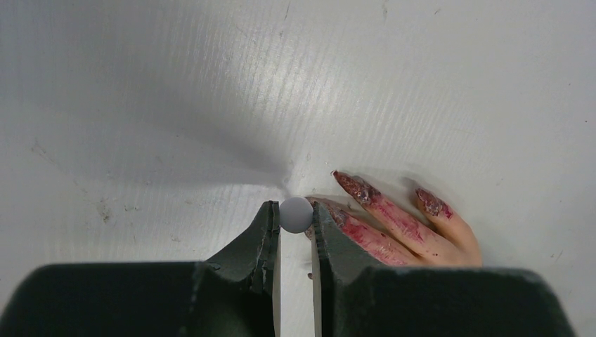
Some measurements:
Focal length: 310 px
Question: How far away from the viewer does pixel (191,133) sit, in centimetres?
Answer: About 14 centimetres.

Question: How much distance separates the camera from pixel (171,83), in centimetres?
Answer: About 13 centimetres.

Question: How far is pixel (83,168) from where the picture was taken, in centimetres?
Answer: About 13 centimetres.

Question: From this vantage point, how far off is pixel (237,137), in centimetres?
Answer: About 15 centimetres.

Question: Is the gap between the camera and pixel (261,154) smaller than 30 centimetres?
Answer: Yes.

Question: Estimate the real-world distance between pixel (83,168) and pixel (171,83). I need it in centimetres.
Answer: About 5 centimetres.

